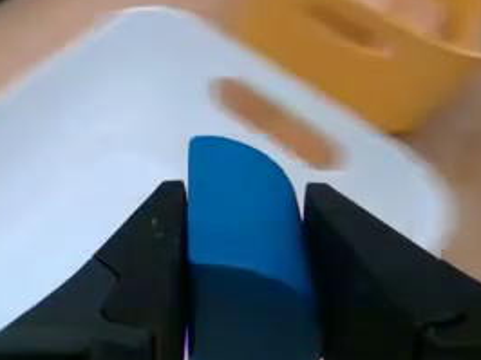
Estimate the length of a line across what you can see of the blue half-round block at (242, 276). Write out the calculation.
Physical span: about 1.7 cm
Endpoints: (190, 276), (310, 276)
Apparent span = 310 - 190 = 120 px
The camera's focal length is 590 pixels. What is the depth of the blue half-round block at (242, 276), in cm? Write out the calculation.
Distance from the camera = focal length * physical span / apparent span = 590 * 1.7 / 120 = 8.4 cm
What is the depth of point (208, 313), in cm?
8.5
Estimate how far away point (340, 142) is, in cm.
21.9
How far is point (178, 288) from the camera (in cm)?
7.5
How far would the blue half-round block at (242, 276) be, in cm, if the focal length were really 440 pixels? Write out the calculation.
Distance from the camera = focal length * physical span / apparent span = 440 * 1.7 / 120 = 6.2 cm
